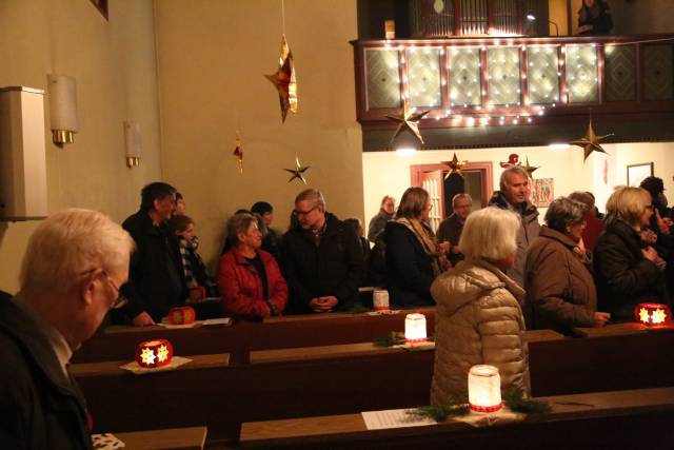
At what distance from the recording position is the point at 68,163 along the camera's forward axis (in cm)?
524

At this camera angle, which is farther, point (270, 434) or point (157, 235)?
point (157, 235)

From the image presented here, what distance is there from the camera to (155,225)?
5402 mm

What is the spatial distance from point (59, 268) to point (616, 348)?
373 centimetres

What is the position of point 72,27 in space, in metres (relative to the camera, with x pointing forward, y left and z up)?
(5.44, 2.10, 1.56)

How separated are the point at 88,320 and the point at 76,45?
4.46 meters

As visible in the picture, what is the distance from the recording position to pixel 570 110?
10.6 m

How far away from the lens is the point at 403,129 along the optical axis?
937cm

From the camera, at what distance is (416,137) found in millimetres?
9969

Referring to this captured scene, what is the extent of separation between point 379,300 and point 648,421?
2635 mm

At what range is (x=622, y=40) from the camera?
10797 mm

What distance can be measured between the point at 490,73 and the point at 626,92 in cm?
221

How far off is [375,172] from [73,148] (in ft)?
33.1

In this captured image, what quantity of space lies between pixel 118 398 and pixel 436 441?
2.08 metres

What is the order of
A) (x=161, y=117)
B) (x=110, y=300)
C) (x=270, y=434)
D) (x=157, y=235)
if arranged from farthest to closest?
(x=161, y=117) → (x=157, y=235) → (x=270, y=434) → (x=110, y=300)

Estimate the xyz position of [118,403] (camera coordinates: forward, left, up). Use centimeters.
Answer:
(403, 128, -105)

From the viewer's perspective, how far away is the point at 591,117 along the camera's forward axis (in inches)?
419

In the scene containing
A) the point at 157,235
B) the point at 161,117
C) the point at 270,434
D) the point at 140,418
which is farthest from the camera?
the point at 161,117

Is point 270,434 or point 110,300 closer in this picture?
point 110,300

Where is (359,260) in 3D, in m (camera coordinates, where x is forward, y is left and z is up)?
(5.82, -0.19, -0.30)

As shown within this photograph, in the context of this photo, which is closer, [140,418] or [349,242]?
[140,418]

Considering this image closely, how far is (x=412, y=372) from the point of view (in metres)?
4.39

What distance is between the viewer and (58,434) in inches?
59.1
